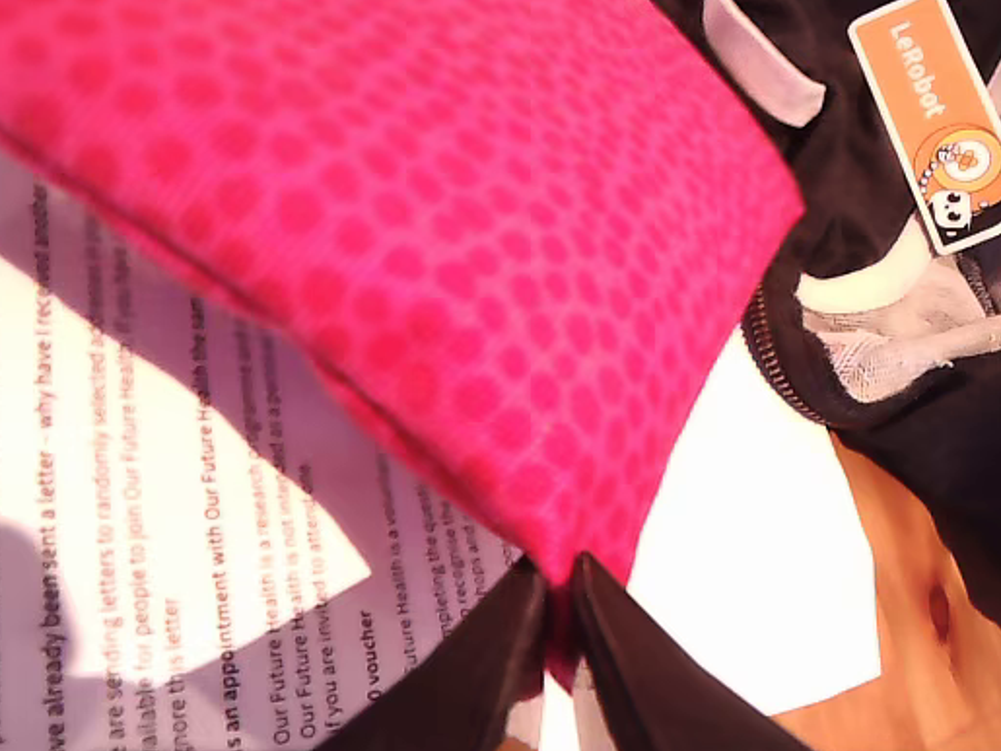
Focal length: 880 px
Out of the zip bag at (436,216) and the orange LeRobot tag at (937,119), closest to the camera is the zip bag.
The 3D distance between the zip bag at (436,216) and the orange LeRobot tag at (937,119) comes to 0.271 m.
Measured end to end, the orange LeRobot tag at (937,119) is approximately 0.099 m.
